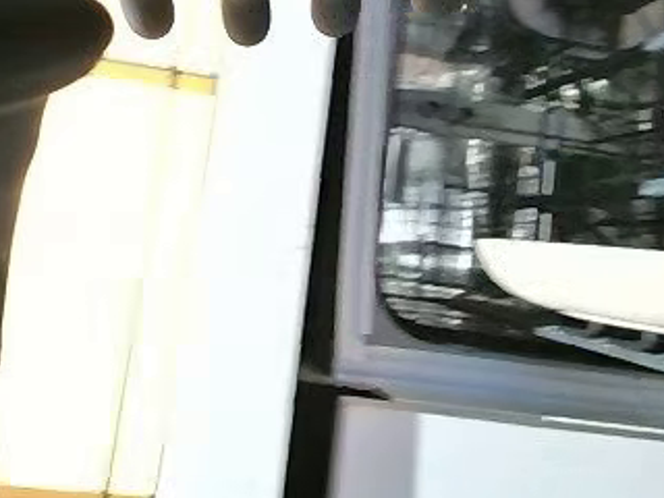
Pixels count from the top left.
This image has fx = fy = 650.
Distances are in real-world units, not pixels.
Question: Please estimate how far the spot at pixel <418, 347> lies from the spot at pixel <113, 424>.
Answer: About 0.754 m, straight-line.

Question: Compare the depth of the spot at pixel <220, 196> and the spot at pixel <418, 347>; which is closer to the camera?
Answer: The spot at pixel <220, 196> is in front.

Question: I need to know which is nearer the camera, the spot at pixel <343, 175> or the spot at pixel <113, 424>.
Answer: That would be the spot at pixel <343, 175>.

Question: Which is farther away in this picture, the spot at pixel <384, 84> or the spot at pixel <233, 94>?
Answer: That's the spot at pixel <384, 84>.

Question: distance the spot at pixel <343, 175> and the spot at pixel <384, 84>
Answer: Roughly 0.055 m.

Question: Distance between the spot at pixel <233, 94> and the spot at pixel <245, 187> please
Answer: Best guess: 0.039 m.

